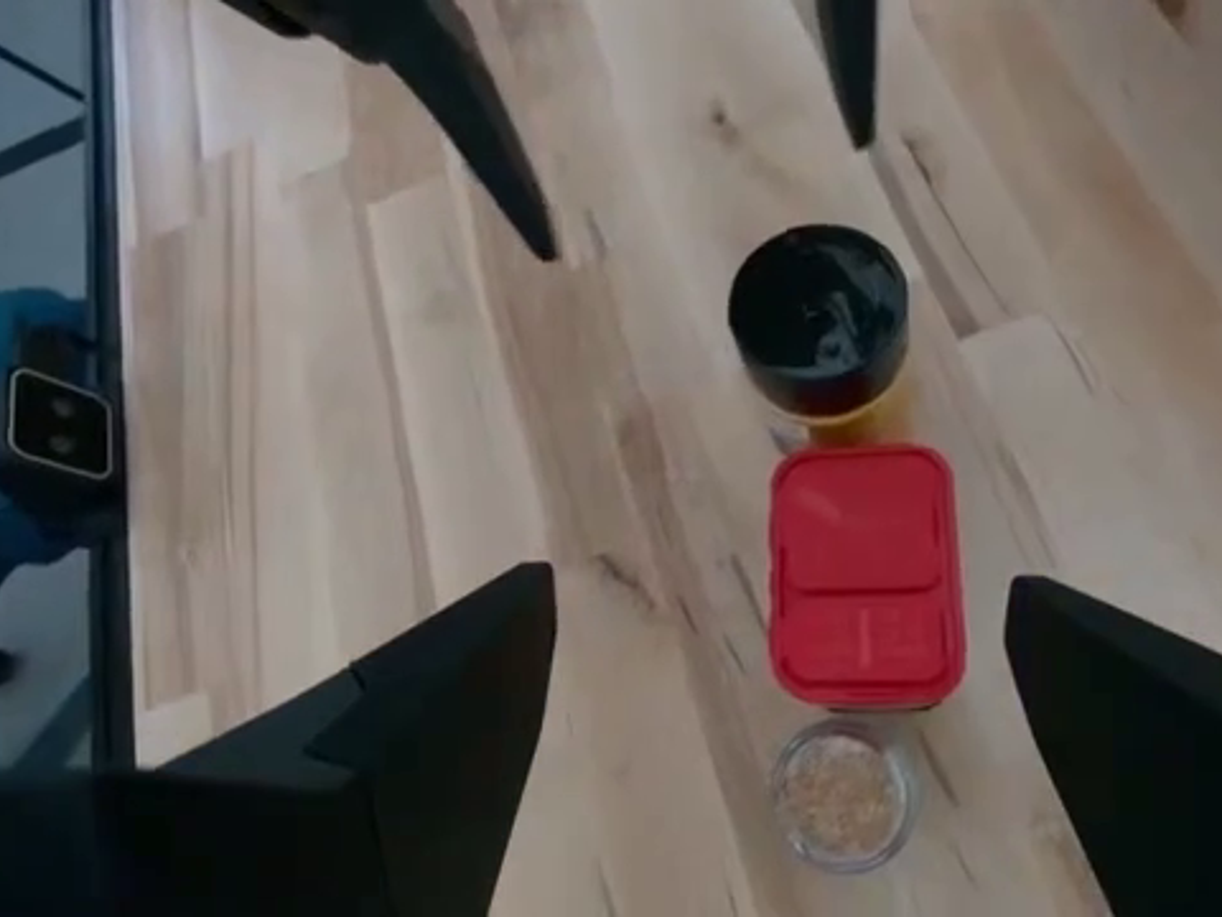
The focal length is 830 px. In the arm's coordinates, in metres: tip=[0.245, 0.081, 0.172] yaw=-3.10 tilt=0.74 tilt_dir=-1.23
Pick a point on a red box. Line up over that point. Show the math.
Red box: at (861, 571)
Going straight down, the gripper lands at: (860, 676)
Error right in the picture: about 0.001 m
Error up in the picture: about 0.026 m
Picture right, in the arm's axes = (cos(yaw), sin(yaw)) = (cos(-3.10), sin(-3.10)) = (-0.999, -0.042)
Picture up, in the arm's axes = (-sin(yaw), cos(yaw)) = (0.042, -0.999)
Move = error right * picture right + error up * picture up = 0.001 * (-0.999, -0.042) + 0.026 * (0.042, -0.999) = (0.000, -0.026) m
New position = tip + move = (0.245, 0.081) + (0.000, -0.026) = (0.245, 0.055) m
Distance to move = sqrt(0.000^2 + (-0.026)^2) = 0.026 m
Already lined up (within 0.02 m)? 0.026 >= 0.02, so no
